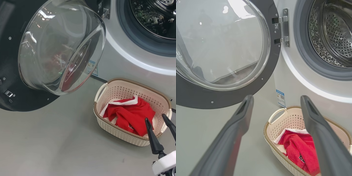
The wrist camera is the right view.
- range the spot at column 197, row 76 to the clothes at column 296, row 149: 41.9 centimeters.
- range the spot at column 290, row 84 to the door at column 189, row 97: 41.5 centimeters.
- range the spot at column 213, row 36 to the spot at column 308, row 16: 36.6 centimeters.
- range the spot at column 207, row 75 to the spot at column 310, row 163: 44.4 centimeters.
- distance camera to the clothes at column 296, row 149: 42.1 centimeters.
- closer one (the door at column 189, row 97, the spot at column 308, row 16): The door at column 189, row 97.
